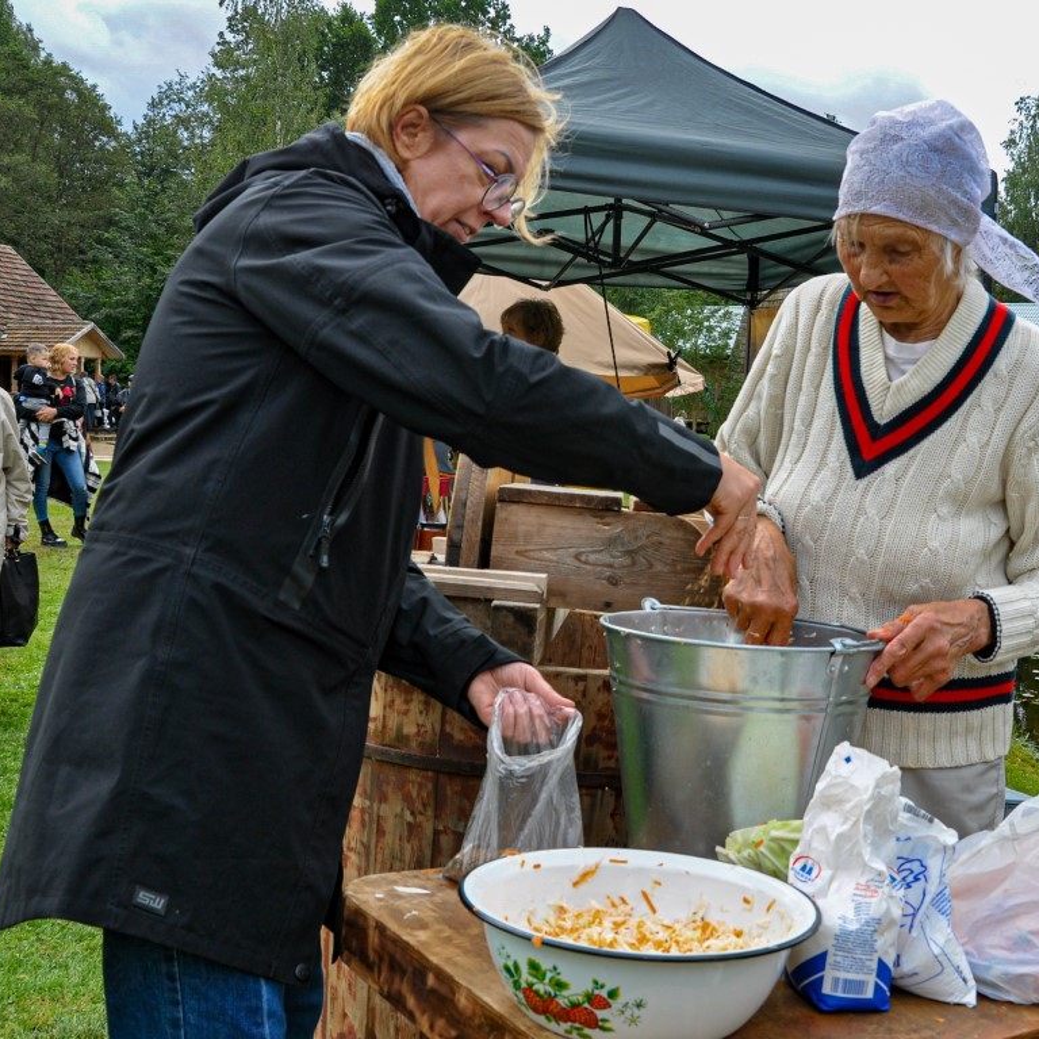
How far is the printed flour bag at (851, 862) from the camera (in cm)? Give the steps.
Edge pixels: (846, 744), (843, 1011)
Actual size ≈ 29.4 cm
Size in the image = √((846 - 843)² + (1011 - 744)²) = 267 px
Focal length ≈ 1270 px
Depth = focal length · actual size / size in the image = 1270 · 29.4 / 267 = 139.8 cm
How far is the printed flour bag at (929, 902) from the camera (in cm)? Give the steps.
Edge pixels: (929, 813), (934, 1001)
Actual size ≈ 21.1 cm
Size in the image = √((934 - 929)² + (1001 - 813)²) = 188 px
Depth = focal length · actual size / size in the image = 1270 · 21.1 / 188 = 142.5 cm
